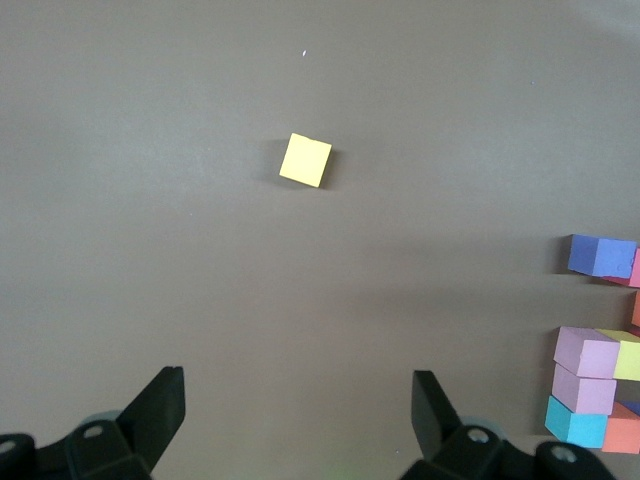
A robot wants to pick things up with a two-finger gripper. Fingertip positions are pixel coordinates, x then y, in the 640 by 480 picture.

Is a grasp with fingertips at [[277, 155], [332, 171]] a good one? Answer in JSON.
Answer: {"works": true}

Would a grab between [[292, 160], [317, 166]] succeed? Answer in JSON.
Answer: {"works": false, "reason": "too_narrow"}

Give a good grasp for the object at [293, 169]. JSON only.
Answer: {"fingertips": [[280, 153], [330, 170]]}

